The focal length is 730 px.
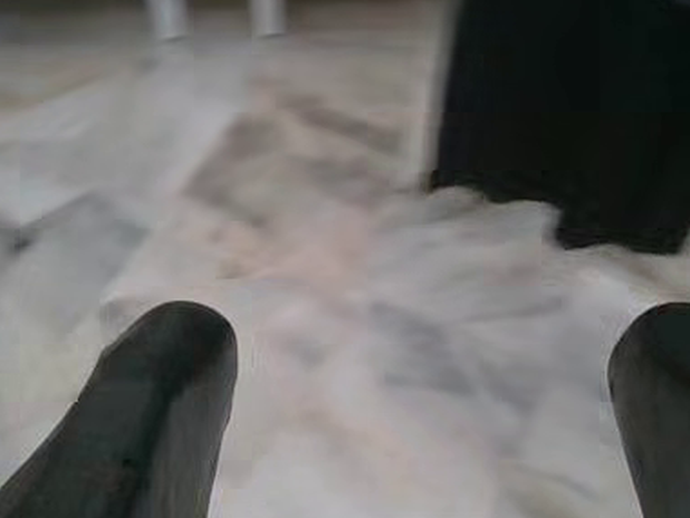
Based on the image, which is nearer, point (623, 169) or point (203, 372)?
point (203, 372)

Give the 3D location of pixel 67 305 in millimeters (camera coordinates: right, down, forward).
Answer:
(-365, 62, 975)

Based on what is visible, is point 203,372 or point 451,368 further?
point 451,368

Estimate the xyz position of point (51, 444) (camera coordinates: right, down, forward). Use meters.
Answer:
(-0.028, 0.018, 0.070)

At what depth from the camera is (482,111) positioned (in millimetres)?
887

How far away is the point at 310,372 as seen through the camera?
0.918 metres

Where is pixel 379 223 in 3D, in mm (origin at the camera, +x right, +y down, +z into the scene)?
(52, -52, 1111)

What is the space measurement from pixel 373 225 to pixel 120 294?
37.6 centimetres

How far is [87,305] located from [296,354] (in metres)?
0.286

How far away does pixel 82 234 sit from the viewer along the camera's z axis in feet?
3.514

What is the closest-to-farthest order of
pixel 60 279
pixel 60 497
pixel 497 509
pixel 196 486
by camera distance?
1. pixel 60 497
2. pixel 196 486
3. pixel 497 509
4. pixel 60 279

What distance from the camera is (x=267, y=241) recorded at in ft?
3.523

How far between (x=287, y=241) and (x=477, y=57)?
15.23 inches

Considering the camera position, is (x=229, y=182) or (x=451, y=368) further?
(x=229, y=182)

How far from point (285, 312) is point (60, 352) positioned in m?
0.287

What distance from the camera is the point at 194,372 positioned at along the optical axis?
3.30 inches

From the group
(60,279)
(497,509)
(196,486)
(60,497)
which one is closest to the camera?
(60,497)

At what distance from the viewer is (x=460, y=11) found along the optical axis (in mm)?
823

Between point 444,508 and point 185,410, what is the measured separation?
785 mm

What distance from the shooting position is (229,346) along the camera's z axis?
0.338ft

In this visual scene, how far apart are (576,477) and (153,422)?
2.801 feet

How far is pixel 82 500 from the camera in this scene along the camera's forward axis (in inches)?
2.37

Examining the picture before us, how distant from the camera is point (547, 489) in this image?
0.825 metres
